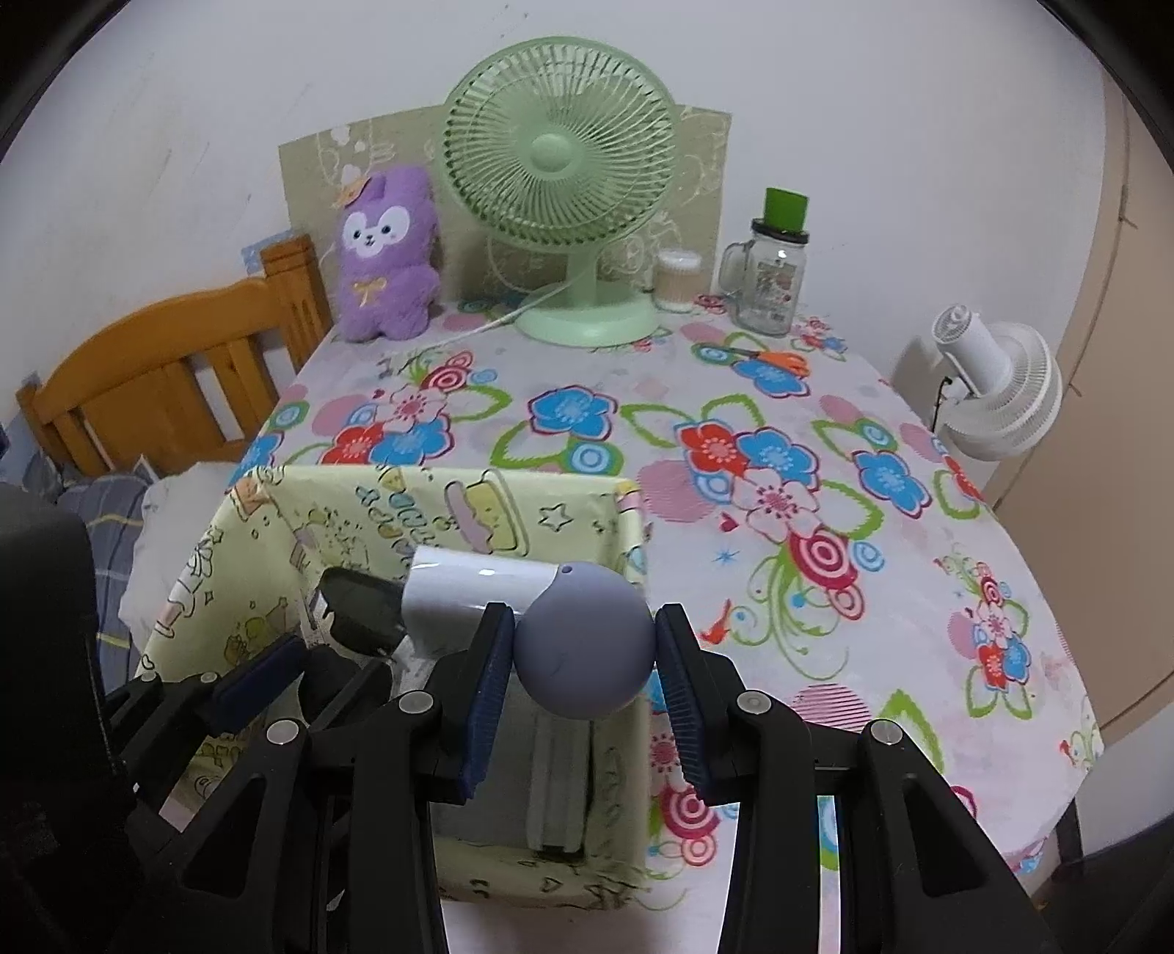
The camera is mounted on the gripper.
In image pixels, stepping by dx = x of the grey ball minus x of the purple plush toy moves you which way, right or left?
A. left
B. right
B
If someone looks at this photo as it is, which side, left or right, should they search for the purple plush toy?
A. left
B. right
A
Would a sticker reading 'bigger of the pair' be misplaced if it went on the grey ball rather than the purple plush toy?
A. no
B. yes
B
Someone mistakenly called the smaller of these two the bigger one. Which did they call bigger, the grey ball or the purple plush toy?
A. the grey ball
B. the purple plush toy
A
